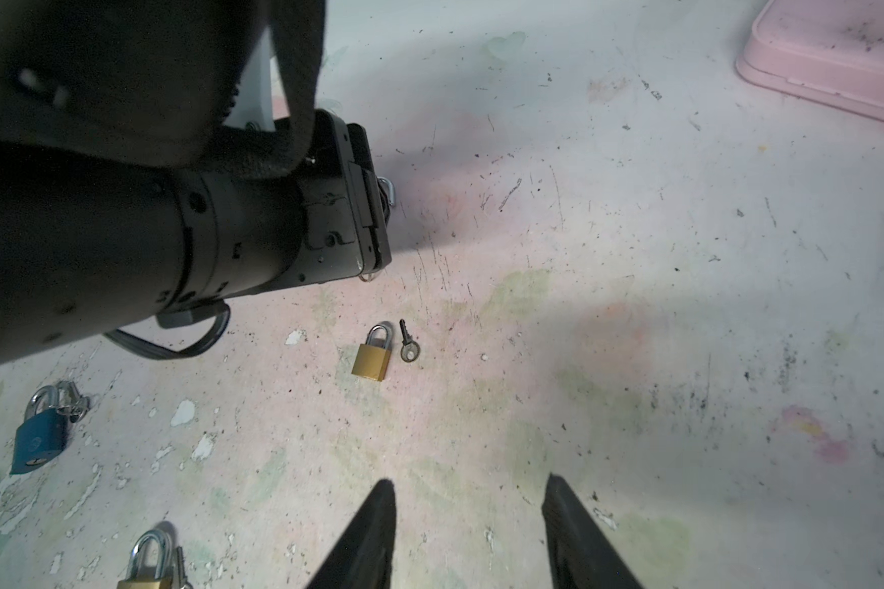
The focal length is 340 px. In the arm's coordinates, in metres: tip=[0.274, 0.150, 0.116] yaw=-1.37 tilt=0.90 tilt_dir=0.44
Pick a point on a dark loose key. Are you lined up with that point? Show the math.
Dark loose key: pixel (407, 345)
Spot straight below the gripper: (516, 475)
Offset right in the image: about -0.068 m
Offset up in the image: about 0.073 m
Image right, in the arm's axes = (cos(yaw), sin(yaw)) = (cos(-1.37), sin(-1.37)) = (0.199, -0.980)
Image up, in the arm's axes = (-sin(yaw), cos(yaw)) = (0.980, 0.199)
Move = offset right * image right + offset up * image up = -0.068 * (0.199, -0.980) + 0.073 * (0.980, 0.199) = (0.058, 0.081) m
Goal = tip + move = (0.274, 0.150) + (0.058, 0.081) = (0.332, 0.231) m
Length of the move = sqrt(0.058^2 + 0.081^2) = 0.100 m
Lined up (within 0.02 m)? 0.100 >= 0.02, so no
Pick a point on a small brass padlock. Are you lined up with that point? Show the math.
Small brass padlock: pixel (371, 358)
Spot straight below the gripper: (516, 475)
Offset right in the image: about -0.088 m
Offset up in the image: about 0.064 m
Image right, in the arm's axes = (cos(yaw), sin(yaw)) = (cos(-1.37), sin(-1.37)) = (0.199, -0.980)
Image up, in the arm's axes = (-sin(yaw), cos(yaw)) = (0.980, 0.199)
Move = offset right * image right + offset up * image up = -0.088 * (0.199, -0.980) + 0.064 * (0.980, 0.199) = (0.045, 0.099) m
Goal = tip + move = (0.274, 0.150) + (0.045, 0.099) = (0.319, 0.249) m
Length of the move = sqrt(0.045^2 + 0.099^2) = 0.109 m
Lined up (within 0.02 m)? 0.109 >= 0.02, so no
